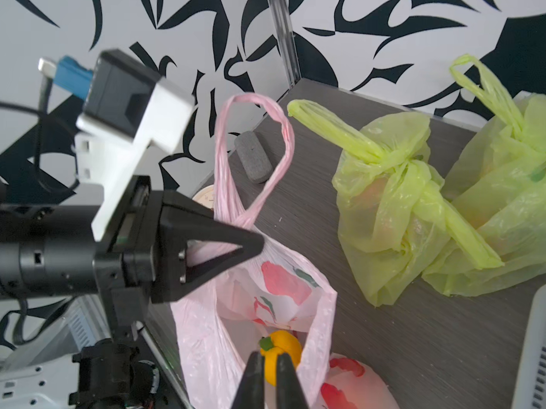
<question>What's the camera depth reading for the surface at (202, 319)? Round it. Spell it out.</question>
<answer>Twenty-one centimetres.</answer>
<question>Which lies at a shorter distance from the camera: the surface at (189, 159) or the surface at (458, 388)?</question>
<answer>The surface at (458, 388).</answer>
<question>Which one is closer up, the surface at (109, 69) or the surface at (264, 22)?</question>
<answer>The surface at (109, 69).</answer>
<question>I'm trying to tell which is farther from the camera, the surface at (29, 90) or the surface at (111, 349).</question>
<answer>The surface at (29, 90).</answer>
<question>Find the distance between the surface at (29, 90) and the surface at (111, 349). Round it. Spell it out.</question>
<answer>Forty-one centimetres.</answer>
